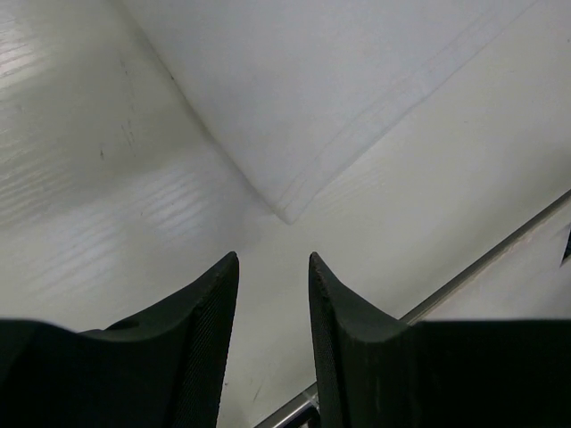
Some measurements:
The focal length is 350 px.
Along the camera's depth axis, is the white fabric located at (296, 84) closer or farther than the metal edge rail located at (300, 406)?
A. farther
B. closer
B

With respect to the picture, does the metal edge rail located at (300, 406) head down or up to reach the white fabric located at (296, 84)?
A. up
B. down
A

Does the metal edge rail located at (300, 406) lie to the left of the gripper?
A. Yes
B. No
B

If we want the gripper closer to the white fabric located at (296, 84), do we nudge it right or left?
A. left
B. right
B

